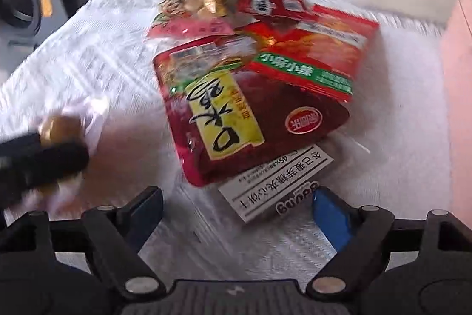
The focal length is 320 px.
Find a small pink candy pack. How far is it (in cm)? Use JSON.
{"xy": [193, 15], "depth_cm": 24.5}
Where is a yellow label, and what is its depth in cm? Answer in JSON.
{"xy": [232, 115], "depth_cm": 17.4}
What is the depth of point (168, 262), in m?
0.14
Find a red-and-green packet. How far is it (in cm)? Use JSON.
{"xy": [310, 50], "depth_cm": 20.0}
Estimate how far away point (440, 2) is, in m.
0.24
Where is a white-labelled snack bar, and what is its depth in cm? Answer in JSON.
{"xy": [276, 185], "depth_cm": 15.6}
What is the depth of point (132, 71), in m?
0.23
